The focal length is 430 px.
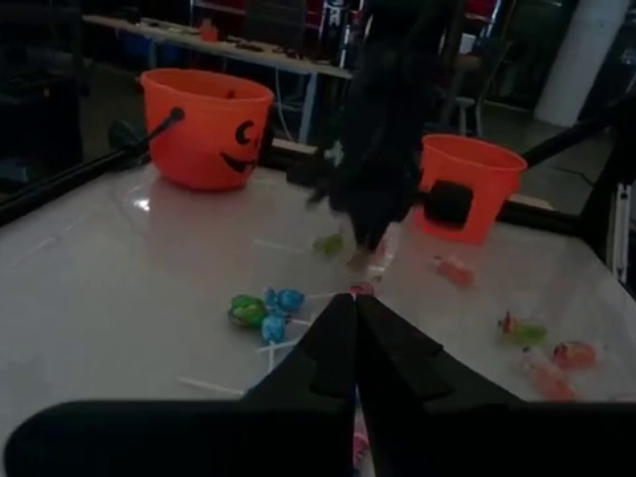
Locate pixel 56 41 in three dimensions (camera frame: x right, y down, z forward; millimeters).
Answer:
(-2058, -1547, 3371)

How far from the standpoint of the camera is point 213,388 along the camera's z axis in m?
0.310

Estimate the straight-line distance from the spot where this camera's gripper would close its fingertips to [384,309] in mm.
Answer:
15

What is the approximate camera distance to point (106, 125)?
3.060 m

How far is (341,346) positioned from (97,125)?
344.0cm

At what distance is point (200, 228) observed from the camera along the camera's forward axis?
0.509 metres

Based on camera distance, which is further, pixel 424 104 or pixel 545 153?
pixel 545 153

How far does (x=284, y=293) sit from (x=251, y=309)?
4.1 centimetres

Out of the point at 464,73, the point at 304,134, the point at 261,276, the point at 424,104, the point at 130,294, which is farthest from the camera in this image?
the point at 304,134

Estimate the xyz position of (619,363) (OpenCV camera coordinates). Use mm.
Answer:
(295, 123, 413)

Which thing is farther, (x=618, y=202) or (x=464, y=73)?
(x=464, y=73)

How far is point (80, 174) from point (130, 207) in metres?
0.098

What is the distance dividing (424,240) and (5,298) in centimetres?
46.8

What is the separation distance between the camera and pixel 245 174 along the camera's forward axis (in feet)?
2.002

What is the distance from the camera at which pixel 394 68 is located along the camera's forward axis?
298 millimetres

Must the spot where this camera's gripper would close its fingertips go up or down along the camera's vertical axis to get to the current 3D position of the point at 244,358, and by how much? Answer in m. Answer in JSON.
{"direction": "down", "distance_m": 0.075}

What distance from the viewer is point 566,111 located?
196.87 inches

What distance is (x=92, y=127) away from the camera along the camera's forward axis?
295.4 cm

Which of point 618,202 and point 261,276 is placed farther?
point 618,202

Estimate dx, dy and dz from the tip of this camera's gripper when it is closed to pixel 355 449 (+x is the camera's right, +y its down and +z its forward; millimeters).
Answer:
(14, 118, 169)

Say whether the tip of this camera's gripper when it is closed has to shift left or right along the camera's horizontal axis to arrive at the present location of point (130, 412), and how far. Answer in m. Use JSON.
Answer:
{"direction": "left", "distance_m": 0.026}

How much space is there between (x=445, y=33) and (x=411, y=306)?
255mm

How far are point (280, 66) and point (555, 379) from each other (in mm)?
2629

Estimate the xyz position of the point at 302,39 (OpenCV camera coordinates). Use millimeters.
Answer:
(-109, -1423, 3068)

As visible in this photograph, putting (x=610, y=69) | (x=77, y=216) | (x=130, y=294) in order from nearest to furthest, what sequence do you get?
1. (x=130, y=294)
2. (x=77, y=216)
3. (x=610, y=69)

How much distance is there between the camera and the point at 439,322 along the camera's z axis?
1.395ft

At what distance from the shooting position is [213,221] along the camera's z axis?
53.1cm
